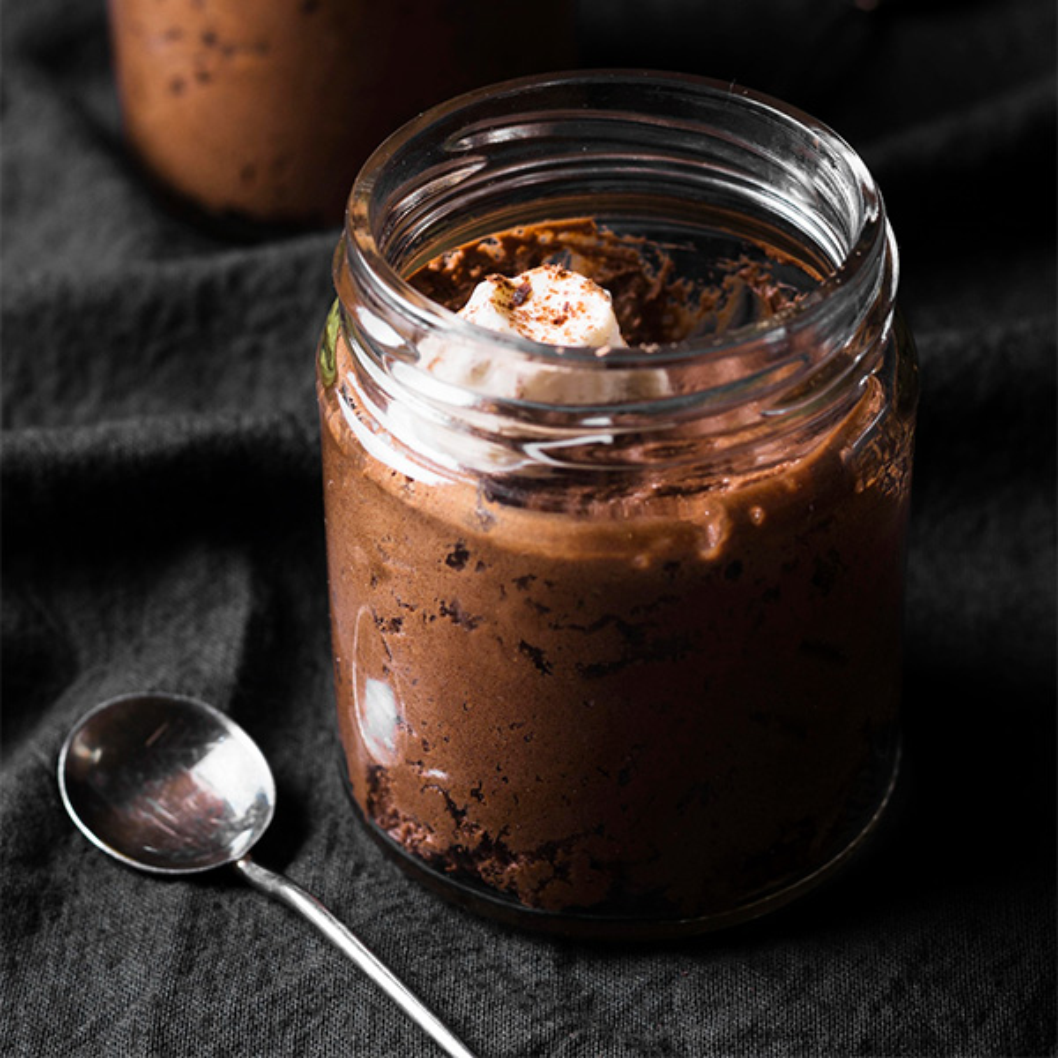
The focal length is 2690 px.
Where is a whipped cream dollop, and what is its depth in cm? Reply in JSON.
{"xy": [549, 325], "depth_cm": 31.3}
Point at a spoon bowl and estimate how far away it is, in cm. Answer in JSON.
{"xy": [166, 783], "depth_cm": 35.4}
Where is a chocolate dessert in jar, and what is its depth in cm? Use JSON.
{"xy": [614, 503], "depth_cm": 29.6}
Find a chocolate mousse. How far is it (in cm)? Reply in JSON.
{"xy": [618, 633], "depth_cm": 30.0}
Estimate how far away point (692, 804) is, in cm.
31.7
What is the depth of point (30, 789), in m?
0.355
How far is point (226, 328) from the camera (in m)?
0.422
